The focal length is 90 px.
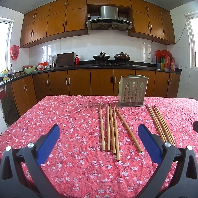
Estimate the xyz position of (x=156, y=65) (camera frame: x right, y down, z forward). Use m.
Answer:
(1.360, -0.799, 1.792)

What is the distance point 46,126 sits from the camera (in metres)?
0.290

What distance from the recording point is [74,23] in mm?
1282

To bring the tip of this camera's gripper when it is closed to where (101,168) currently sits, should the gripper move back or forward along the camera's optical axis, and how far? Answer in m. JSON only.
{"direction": "forward", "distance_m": 0.033}

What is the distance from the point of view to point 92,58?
74.58 inches

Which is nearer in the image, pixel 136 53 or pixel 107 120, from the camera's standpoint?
pixel 107 120

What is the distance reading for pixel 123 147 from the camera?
21.7 centimetres

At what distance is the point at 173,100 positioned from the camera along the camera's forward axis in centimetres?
50.4

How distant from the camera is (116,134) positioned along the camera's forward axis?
10.26 inches

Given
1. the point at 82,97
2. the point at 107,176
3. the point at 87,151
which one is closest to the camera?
the point at 107,176

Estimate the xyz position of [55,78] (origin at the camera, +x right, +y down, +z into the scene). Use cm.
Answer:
(-77.0, -35.0, 148.4)

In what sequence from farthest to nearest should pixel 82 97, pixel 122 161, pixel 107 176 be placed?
pixel 82 97
pixel 122 161
pixel 107 176

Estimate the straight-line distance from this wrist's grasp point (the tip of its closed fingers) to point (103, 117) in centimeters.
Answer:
23.2

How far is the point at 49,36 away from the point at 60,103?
5.703 feet

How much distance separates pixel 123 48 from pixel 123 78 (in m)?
1.823

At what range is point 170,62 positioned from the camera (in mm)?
1509

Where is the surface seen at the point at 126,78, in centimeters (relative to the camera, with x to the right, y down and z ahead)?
(11.7, -8.8, 37.3)

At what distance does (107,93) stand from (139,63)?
43.91 inches

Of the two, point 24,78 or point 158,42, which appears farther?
point 158,42

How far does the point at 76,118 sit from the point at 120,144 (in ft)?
0.629

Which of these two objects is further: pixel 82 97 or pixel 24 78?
pixel 24 78

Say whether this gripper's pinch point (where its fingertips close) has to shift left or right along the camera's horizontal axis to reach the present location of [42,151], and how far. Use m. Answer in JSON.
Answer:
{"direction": "left", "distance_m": 0.052}

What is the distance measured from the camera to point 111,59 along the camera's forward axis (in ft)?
6.235

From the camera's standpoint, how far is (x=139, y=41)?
1.728m

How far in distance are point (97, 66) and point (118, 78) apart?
15.50 inches

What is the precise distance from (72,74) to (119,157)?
1.471 meters

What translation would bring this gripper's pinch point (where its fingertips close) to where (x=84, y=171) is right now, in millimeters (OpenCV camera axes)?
(-32, 119, 22)
